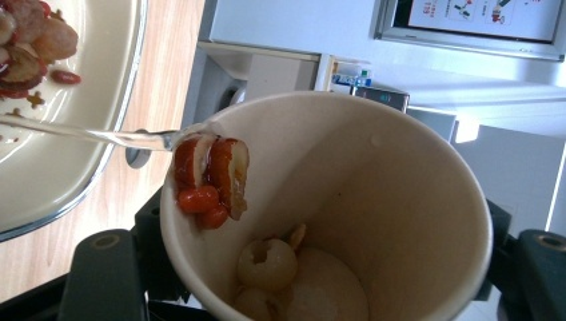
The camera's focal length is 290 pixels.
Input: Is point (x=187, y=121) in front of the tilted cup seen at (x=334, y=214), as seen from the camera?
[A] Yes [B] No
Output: [B]
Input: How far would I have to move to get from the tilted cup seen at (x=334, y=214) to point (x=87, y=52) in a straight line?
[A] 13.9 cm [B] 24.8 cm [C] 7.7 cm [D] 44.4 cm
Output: [A]
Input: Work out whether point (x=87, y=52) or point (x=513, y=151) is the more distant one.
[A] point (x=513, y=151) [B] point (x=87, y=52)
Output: [A]
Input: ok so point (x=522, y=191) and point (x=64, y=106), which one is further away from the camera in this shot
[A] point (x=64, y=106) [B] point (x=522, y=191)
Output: [B]
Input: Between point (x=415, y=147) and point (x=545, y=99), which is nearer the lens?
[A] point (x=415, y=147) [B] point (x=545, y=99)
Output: [A]
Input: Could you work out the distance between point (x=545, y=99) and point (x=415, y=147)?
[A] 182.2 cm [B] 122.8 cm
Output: [A]
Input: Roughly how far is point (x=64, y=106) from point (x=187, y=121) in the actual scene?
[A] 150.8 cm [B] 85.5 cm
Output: [A]
